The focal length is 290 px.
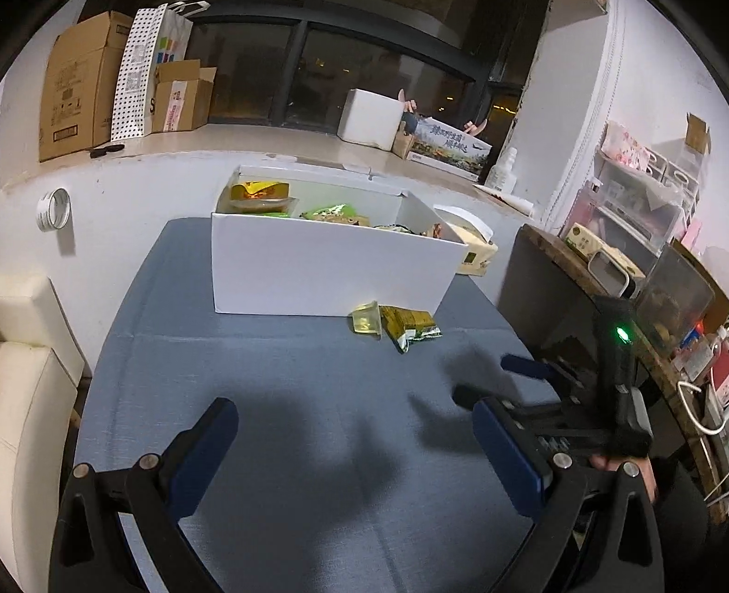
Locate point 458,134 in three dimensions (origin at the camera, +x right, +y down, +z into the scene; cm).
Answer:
(30.8, -53.3, 78.7)

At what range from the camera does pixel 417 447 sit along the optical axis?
232mm

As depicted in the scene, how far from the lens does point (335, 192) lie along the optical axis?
0.44 metres

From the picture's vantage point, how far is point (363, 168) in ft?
1.67

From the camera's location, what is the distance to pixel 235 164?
16.70 inches

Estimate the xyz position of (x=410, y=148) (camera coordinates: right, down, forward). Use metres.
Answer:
(0.143, -0.458, 0.787)

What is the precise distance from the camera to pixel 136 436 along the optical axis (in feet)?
0.51

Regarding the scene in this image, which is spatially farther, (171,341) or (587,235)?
(587,235)

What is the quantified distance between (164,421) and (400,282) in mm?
285

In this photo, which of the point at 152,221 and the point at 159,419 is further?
the point at 152,221

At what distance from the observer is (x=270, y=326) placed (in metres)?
0.30

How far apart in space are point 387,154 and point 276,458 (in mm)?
824

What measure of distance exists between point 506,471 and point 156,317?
338 millimetres

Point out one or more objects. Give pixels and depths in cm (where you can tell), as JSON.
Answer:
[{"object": "tape roll", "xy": [54, 216]}, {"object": "white box", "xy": [330, 269], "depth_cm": 29.4}, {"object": "blue table", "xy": [293, 381], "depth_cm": 25.4}]

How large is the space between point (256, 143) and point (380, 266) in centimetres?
42.8

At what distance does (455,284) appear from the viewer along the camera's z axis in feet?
1.66

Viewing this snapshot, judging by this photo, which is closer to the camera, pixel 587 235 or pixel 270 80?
pixel 587 235

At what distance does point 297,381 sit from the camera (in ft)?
0.84
